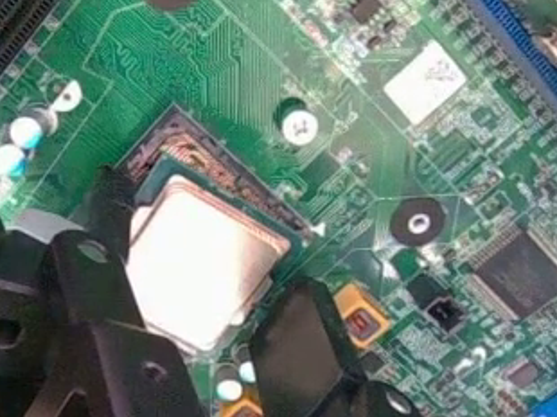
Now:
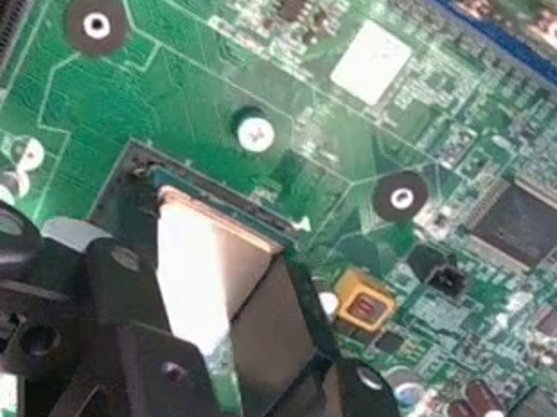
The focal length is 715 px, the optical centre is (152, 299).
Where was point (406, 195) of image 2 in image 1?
[424, 221]
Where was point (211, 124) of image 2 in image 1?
[257, 107]
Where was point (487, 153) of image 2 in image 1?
[509, 198]
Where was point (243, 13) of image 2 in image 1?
[317, 2]
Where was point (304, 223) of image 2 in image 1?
[319, 228]
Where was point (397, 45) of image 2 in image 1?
[454, 71]
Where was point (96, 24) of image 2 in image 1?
out of view
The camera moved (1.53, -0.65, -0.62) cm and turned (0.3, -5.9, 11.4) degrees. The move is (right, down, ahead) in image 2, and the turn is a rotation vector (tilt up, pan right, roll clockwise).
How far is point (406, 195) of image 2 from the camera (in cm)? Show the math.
Match in image 1: (424, 221)
Lens distortion: small
Corrected for the turn = (424, 221) rotated by (-0.3, 5.9, -11.4) degrees = (489, 159)
Disparity in x = 489 - 406 = 83 px
Pixels from centre = 489 - 152 = 337 px
Depth = (focal length × move right - pixels from centre × move ahead) / disparity = (715 × 1.53 - 337 × (-0.62)) / 83 = (1093.95 - (-208.94)) / 83 = 1302.89 / 83 = 15.7 cm
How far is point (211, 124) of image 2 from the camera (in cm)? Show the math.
Match in image 1: (257, 107)
Lens distortion: small
Corrected for the turn = (257, 107) rotated by (-0.3, 5.9, -11.4) degrees = (292, 83)
Disparity in x = 292 - 211 = 81 px
Pixels from centre = 292 - 152 = 140 px
Depth = (focal length × move right - pixels from centre × move ahead) / disparity = (715 × 1.53 - 140 × (-0.62)) / 81 = (1093.95 - (-86.8)) / 81 = 1180.75 / 81 = 14.6 cm
